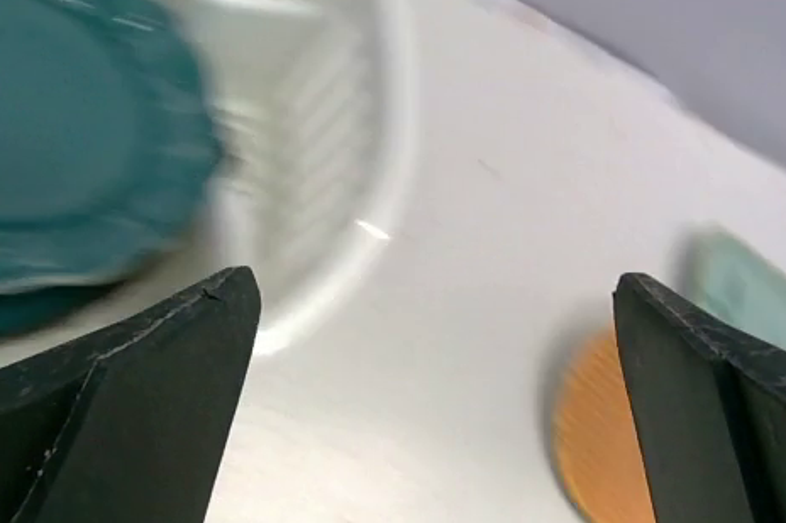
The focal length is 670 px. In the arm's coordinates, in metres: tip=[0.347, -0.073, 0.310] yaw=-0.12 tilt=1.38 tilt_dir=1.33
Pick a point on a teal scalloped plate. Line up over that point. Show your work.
Teal scalloped plate: at (75, 149)
Spot straight below the gripper: (174, 436)
Gap right in the image ~ -0.085 m
Gap up in the image ~ 0.124 m
Image right, in the arm's axes = (cos(yaw), sin(yaw)) = (cos(-0.12), sin(-0.12)) = (0.993, -0.120)
Image up, in the arm's axes = (-sin(yaw), cos(yaw)) = (0.120, 0.993)
Move = gap right * image right + gap up * image up = -0.085 * (0.993, -0.120) + 0.124 * (0.120, 0.993) = (-0.070, 0.133) m
Goal = tip + move = (0.347, -0.073) + (-0.070, 0.133) = (0.277, 0.060) m
Length of the move = sqrt((-0.070)**2 + 0.133**2) = 0.150 m
Lined up to begin with (within 0.02 m)? 0.150 >= 0.02, so no
